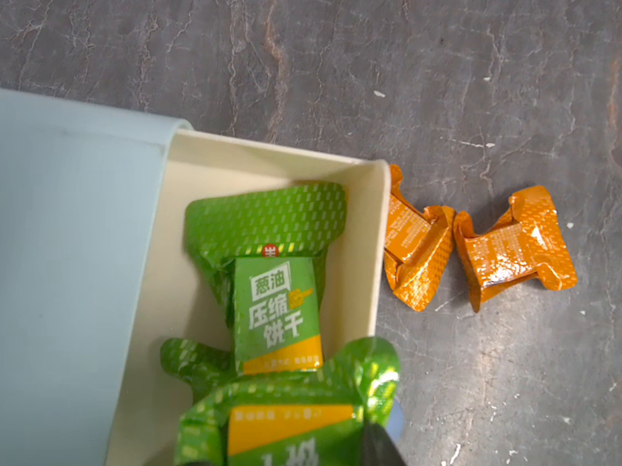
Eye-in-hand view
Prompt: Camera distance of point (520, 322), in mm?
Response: The z-distance from the camera to point (520, 322) is 275 mm.

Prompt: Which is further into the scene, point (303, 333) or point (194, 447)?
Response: In terms of distance to the camera, between point (303, 333) and point (194, 447) the larger belongs to point (303, 333).

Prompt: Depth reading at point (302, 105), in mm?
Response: Point (302, 105) appears at a camera distance of 287 mm.

